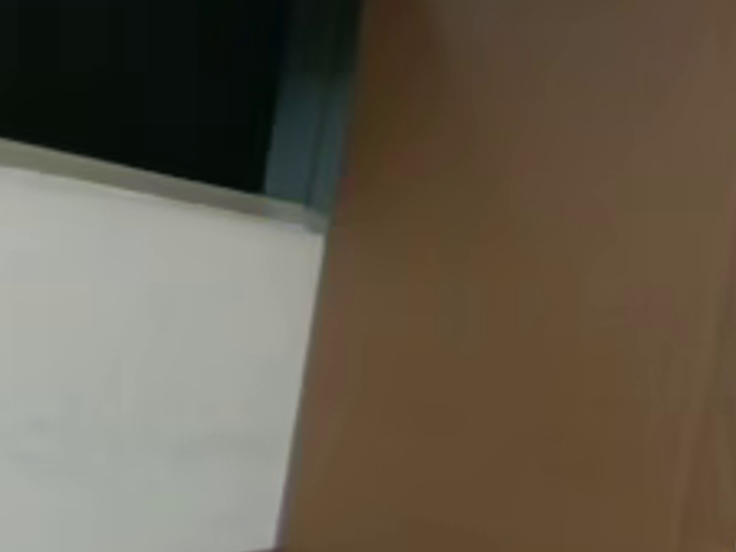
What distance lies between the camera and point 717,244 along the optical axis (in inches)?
37.64

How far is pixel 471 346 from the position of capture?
106.3cm

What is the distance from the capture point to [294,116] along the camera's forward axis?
1.195 metres

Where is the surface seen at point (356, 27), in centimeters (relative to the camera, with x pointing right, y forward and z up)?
(-1.6, 116.5, 27.0)

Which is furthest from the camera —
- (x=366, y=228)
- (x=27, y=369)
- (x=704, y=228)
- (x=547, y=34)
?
(x=366, y=228)

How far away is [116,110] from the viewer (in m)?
1.107

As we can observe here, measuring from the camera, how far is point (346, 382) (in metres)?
1.130

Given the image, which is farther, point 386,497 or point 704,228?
point 386,497

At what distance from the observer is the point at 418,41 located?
3.658 feet

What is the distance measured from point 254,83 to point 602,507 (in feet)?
2.064

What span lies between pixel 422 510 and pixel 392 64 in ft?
1.498

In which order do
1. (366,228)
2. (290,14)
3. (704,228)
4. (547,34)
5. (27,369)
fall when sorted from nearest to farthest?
(27,369)
(704,228)
(547,34)
(366,228)
(290,14)

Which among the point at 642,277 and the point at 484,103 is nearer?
the point at 642,277

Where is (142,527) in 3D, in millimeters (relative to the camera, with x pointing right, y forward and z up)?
(-210, 974, -233)

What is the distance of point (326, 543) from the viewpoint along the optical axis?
3.705 ft

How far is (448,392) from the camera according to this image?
1072 mm

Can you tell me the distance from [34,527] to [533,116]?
59.1 centimetres

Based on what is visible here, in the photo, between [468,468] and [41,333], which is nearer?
[41,333]

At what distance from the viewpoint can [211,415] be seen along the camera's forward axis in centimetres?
103.7

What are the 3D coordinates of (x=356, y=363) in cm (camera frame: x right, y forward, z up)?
(-1.6, 112.7, -9.0)

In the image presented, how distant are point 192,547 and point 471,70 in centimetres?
54.6

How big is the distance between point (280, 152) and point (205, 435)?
13.72 inches

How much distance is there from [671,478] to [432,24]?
0.493 metres
